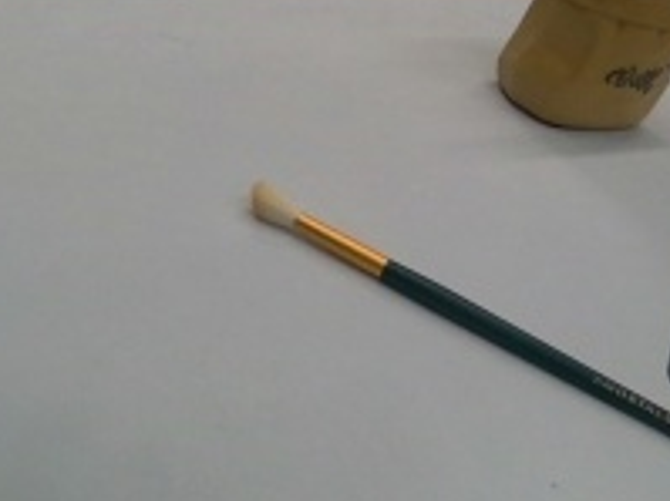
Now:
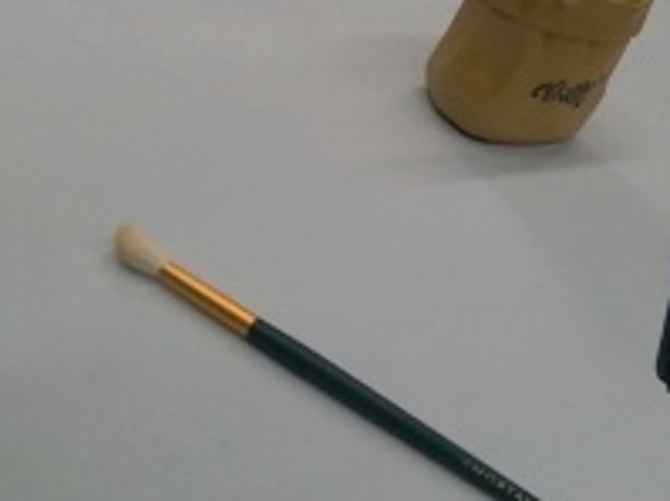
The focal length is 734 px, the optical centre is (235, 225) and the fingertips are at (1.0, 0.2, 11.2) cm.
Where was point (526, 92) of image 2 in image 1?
[600, 77]
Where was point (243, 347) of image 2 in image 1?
[377, 286]
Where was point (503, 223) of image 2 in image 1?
[589, 195]
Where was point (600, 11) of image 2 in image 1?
[669, 1]
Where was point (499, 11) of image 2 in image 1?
[574, 3]
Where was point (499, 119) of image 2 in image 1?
[574, 105]
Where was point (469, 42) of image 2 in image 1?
[543, 34]
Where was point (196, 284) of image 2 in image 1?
[331, 232]
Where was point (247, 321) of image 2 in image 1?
[381, 263]
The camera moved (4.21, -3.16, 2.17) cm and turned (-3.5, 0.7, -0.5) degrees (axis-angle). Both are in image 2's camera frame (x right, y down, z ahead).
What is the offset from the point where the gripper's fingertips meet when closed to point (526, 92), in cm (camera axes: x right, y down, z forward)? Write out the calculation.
Same point in image 1: (600, 77)
Lens distortion: small
With the camera's turn undone = (600, 77) rotated by (3.5, -0.7, 0.5) degrees = (595, 34)
Disparity in x = 595 - 526 = 69 px
Pixels from centre = 595 - 235 = 360 px
Depth = (focal length × move right - pixels from centre × move ahead) / disparity = (734 × 4.21 - 360 × 2.17) / 69 = (3090.14 - 781.2) / 69 = 2308.94 / 69 = 33.5 cm
Right of the camera = (x - centre x) × depth / focal length = (526 - 235) × 33.5 / 734 = 13.3 cm
Down from the camera = (y - centre y) × depth / focal length = (92 - 225) × 33.5 / 734 = -6.1 cm
Offset = (right, down, depth) - fingertips = (13.3, -6.1, 33.5) - (1.0, 0.2, 11.2) = (12.3, -6.3, 22.3) cm
If I closed now, would that point be between the fingertips? no
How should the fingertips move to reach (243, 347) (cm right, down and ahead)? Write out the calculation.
Same point in image 1: (377, 286)
Lens distortion: small
With the camera's turn undone = (377, 286) rotated by (3.5, -0.7, 0.5) degrees = (367, 242)
Disparity in x = 367 - 243 = 124 px
Pixels from centre = 367 - 235 = 132 px
Depth = (focal length × move right - pixels from centre × move ahead) / disparity = (734 × 4.21 - 132 × 2.17) / 124 = (3090.14 - 286.44) / 124 = 2803.7 / 124 = 22.6 cm
Right of the camera = (x - centre x) × depth / focal length = (243 - 235) × 22.6 / 734 = 0.2 cm
Down from the camera = (y - centre y) × depth / focal length = (347 - 225) × 22.6 / 734 = 3.8 cm
Offset = (right, down, depth) - fingertips = (0.2, 3.8, 22.6) - (1.0, 0.2, 11.2) = (-0.8, 3.6, 11.4) cm
If I closed now, would that point be between the fingertips? no
